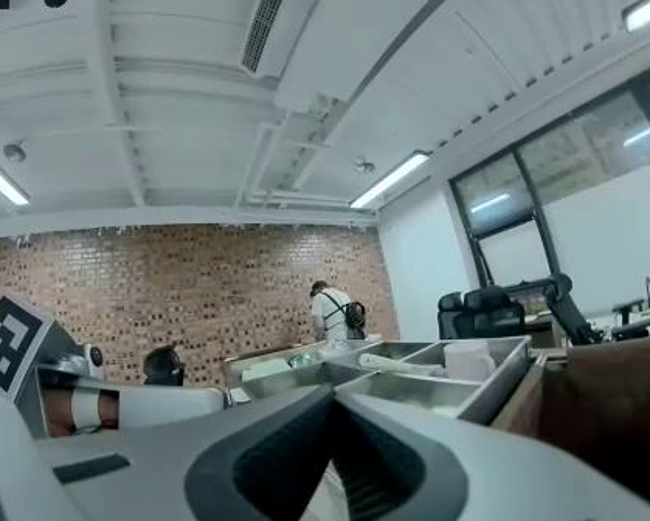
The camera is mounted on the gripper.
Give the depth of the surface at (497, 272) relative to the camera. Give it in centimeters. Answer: 252.1 cm.
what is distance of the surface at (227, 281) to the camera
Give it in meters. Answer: 2.601 m.
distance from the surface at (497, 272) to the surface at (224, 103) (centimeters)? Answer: 338.4 cm.
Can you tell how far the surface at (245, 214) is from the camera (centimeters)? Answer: 282.2 cm.
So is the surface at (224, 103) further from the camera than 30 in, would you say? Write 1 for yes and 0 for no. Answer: 1
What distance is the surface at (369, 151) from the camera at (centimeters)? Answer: 255.9 cm.
